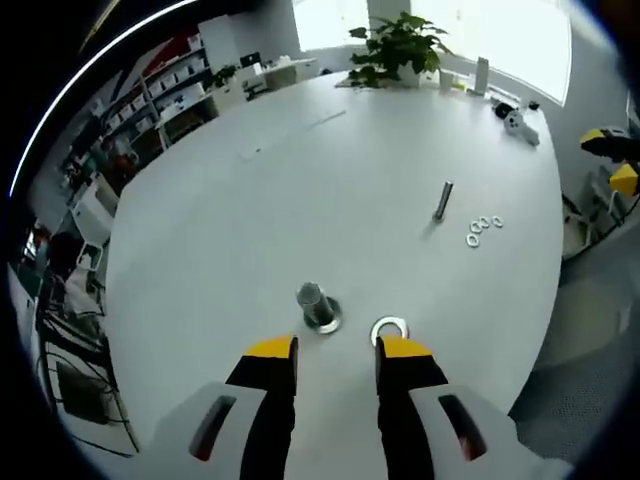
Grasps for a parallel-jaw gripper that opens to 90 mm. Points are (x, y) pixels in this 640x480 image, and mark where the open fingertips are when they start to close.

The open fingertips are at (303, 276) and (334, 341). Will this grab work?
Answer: Yes

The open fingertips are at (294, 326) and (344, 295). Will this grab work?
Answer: Yes

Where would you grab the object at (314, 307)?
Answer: [[298, 324], [339, 296]]

